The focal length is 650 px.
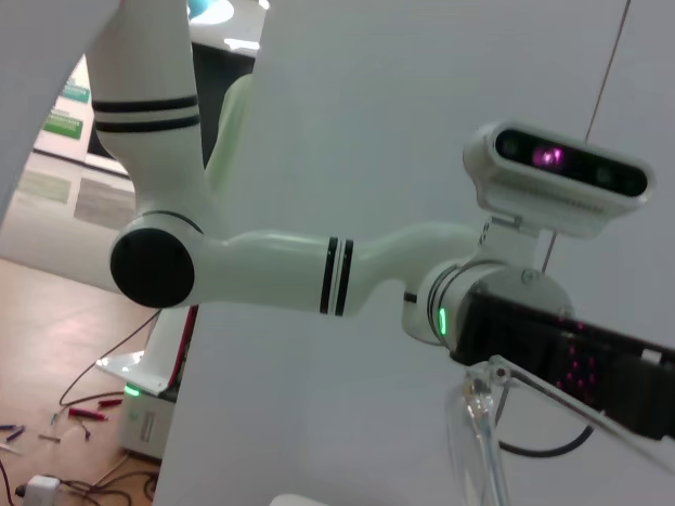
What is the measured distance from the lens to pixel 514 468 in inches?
28.82

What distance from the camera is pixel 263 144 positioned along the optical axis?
749mm

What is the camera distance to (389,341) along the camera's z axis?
743 millimetres

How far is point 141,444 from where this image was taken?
5.752 ft

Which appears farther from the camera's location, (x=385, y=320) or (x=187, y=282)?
(x=385, y=320)

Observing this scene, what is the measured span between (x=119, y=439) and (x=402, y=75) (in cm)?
141.4

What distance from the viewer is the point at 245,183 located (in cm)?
75.6

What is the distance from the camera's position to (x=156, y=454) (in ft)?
5.718

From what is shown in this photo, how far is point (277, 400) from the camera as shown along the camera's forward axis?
77.2 cm

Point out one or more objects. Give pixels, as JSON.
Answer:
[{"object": "glasses", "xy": [481, 448]}]

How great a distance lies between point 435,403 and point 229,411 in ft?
0.797

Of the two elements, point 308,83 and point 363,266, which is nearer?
point 363,266

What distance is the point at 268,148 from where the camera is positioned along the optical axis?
748 mm

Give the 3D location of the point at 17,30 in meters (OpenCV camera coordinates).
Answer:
(-0.135, -0.094, 0.282)

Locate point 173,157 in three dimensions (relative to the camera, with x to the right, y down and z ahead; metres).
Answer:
(-0.112, -0.066, 0.454)

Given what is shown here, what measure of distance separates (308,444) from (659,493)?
0.387 metres

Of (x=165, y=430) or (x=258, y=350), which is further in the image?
(x=165, y=430)

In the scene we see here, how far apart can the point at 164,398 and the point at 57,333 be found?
71.3cm
